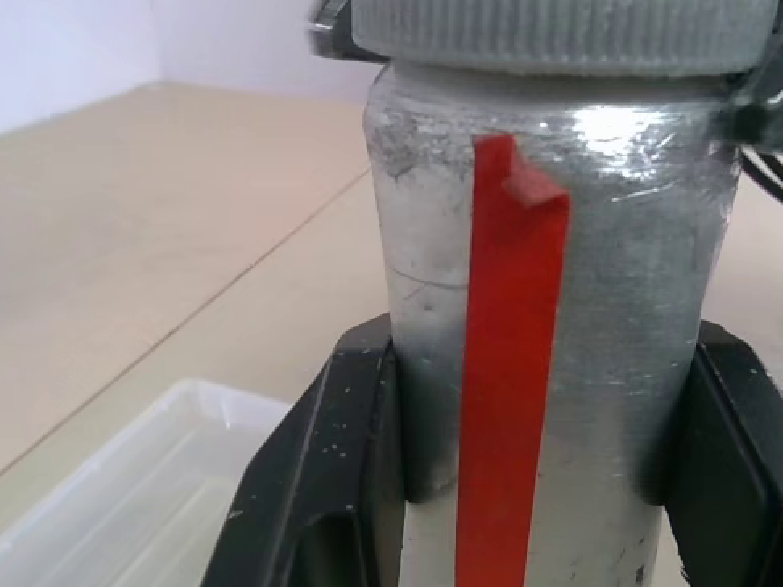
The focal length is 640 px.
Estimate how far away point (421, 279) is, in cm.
7.1
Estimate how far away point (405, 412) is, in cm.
8.3
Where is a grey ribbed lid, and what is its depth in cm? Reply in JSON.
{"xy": [564, 18], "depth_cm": 5.6}
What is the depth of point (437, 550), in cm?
8.9
